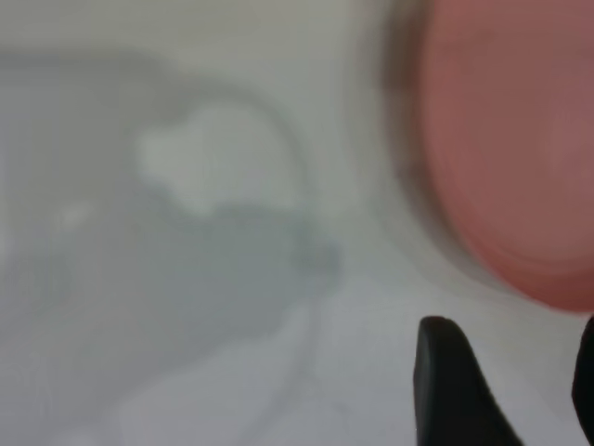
Range to pixel [224, 356]?

21.8 centimetres or so.

I'd like to know the distance between pixel [204, 26] and pixel [300, 148].

About 5.5 centimetres.

Of pixel [108, 256] and pixel [376, 249], which has the smaller depth?

Pixel [108, 256], by the look of it.

